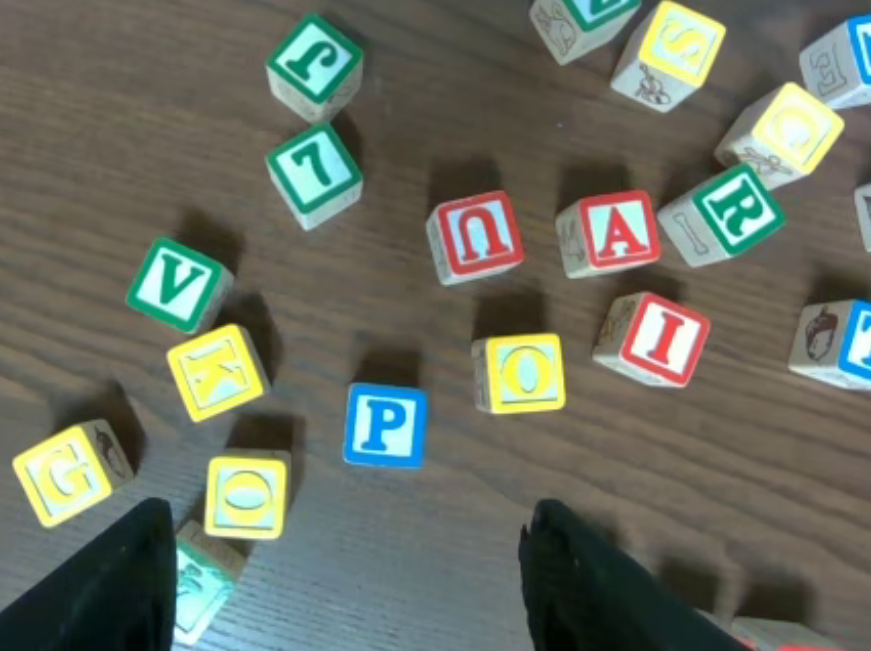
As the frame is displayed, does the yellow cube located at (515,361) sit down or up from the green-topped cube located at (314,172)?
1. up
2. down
2
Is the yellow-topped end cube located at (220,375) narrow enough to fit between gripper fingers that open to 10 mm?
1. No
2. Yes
1
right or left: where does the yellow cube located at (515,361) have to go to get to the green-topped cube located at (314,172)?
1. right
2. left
2
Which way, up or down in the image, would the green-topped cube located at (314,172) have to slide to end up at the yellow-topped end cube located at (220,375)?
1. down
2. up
1
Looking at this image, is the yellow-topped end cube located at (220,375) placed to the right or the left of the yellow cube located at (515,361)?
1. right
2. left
2
